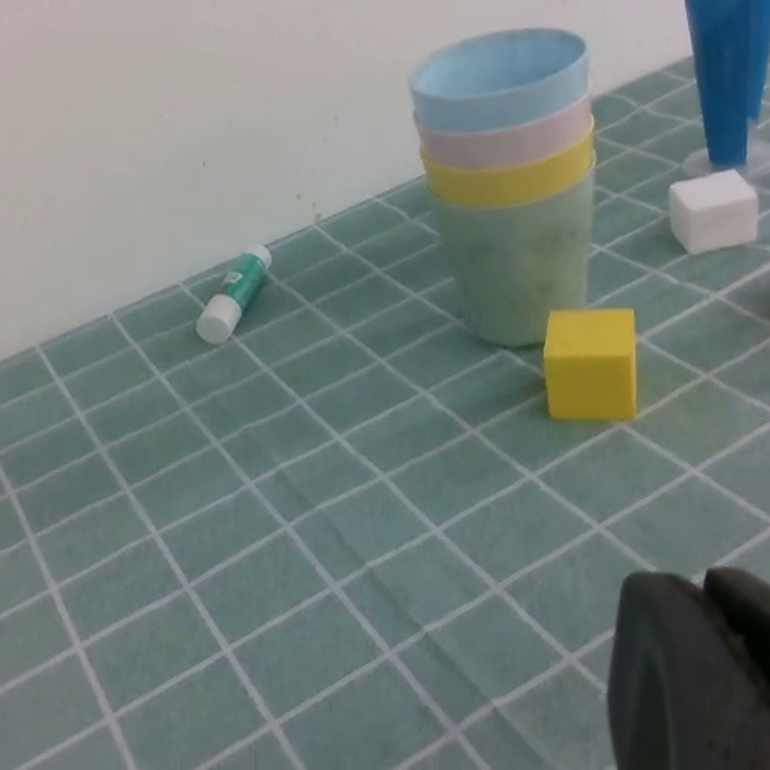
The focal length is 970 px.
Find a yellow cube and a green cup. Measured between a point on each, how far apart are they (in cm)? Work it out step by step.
Yellow cube: pixel (592, 344), depth ≈ 41.2 cm
Green cup: pixel (517, 257), depth ≈ 43.8 cm
Offset across the image ≈ 4.8 cm
Depth offset = 43.8 - 41.2 = 2.6 cm
Straight-line distance = √(offset across the image² + depth offset²) = √(4.8² + 2.6²) = 5.5 cm
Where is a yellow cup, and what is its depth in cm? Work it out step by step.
Location: (482, 188)
Edges: (431, 188), (592, 155)
Apparent span = √((592 - 431)² + (188 - 155)²) = 164 px
Actual span ≈ 7.3 cm
Depth = focal length · actual span / apparent span = 970 · 7.3 / 164 = 43.2 cm
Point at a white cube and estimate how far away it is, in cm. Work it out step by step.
Location: (713, 209)
Edges: (706, 176), (722, 247)
Apparent span = √((722 - 706)² + (247 - 176)²) = 73 px
Actual span ≈ 3.9 cm
Depth = focal length · actual span / apparent span = 970 · 3.9 / 73 = 51.8 cm
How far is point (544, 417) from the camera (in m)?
0.437
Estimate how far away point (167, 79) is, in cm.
57.3
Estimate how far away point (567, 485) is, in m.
0.399
